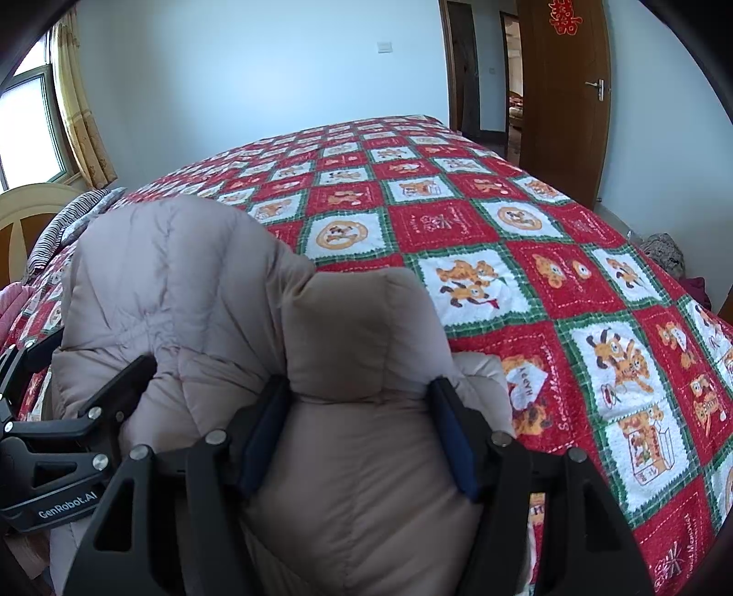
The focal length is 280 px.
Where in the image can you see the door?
(564, 92)

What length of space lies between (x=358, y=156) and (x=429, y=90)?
1726 millimetres

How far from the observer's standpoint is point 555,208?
0.275 metres

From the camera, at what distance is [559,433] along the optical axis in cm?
11.1

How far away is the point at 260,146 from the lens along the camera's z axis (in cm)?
84.5

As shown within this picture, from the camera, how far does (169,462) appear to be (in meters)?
0.062

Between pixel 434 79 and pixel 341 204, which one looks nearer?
pixel 341 204

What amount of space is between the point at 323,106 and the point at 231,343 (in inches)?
80.87

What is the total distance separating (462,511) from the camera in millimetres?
64

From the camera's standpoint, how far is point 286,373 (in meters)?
0.114

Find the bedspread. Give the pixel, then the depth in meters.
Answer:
[527, 257], 0.212 meters

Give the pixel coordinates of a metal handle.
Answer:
[596, 85]

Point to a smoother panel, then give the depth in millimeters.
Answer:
[358,330], 100 millimeters

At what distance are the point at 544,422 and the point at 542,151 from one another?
255.3 cm

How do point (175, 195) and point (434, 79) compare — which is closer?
point (175, 195)

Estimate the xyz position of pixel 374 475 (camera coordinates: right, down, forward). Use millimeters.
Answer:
(5, 53, 81)

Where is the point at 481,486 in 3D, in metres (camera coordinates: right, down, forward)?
(0.033, 0.046, 0.059)

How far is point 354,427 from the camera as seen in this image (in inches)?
3.70

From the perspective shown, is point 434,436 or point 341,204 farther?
point 341,204

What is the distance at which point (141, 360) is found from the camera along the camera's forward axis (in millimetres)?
106

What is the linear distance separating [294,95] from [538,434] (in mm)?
2139
